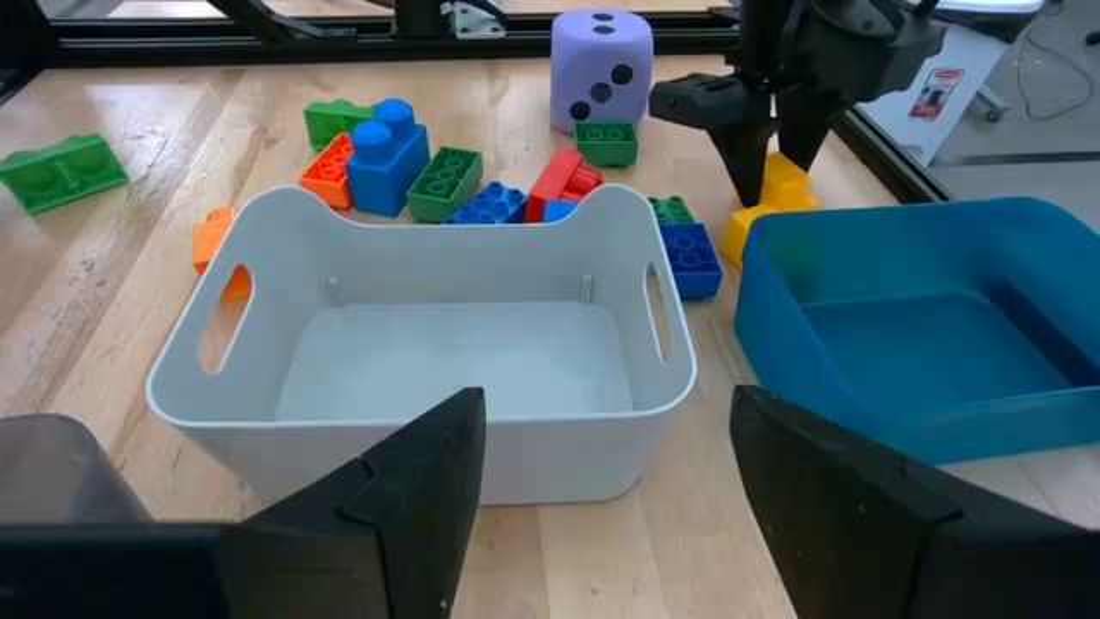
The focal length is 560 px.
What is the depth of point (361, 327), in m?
0.313
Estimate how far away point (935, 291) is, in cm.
34.9
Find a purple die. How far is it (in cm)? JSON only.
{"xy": [602, 40], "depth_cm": 41.8}
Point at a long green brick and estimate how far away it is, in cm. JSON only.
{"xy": [334, 117], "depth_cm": 42.1}
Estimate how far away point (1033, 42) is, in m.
2.954
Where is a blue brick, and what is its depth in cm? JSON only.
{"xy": [387, 162], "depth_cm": 36.7}
